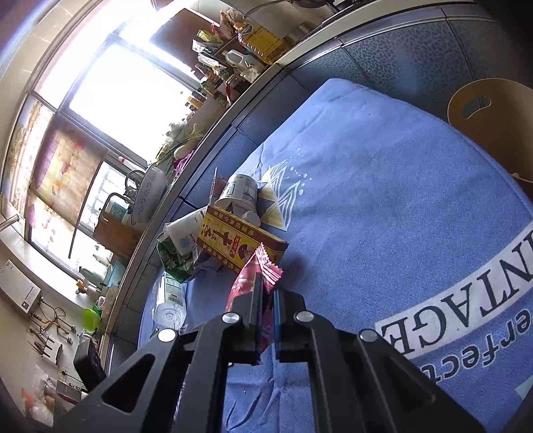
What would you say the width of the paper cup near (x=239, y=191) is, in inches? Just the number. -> 2.1
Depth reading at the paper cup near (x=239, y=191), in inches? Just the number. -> 11.7
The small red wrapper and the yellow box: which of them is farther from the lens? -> yellow box
